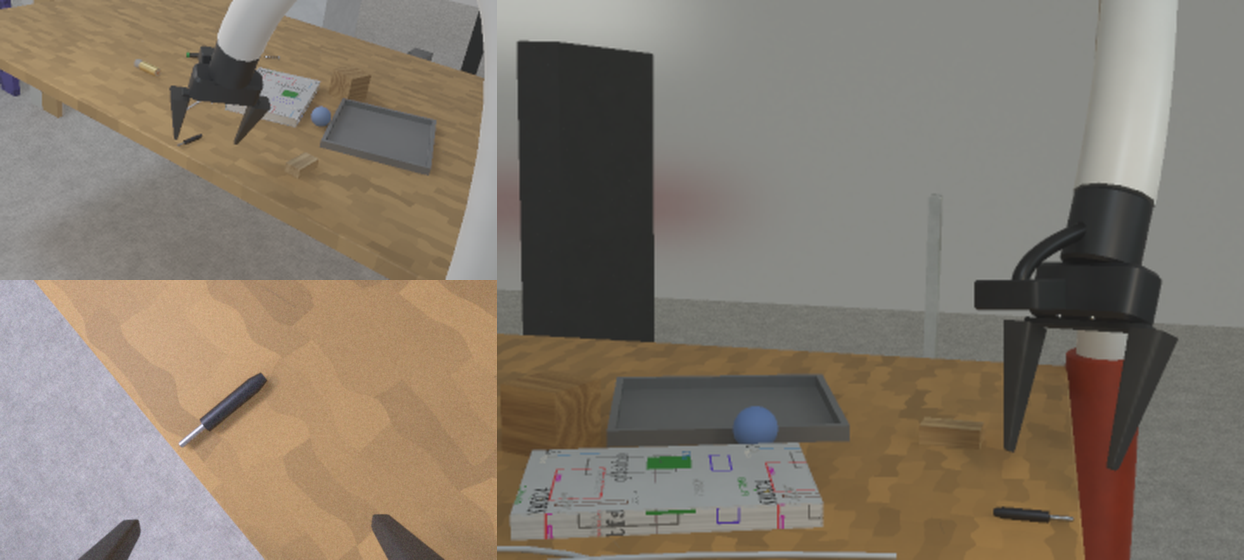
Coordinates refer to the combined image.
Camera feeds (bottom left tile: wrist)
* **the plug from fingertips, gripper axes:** Left by 0.015 m; up by 0.039 m; forward by 0.044 m.
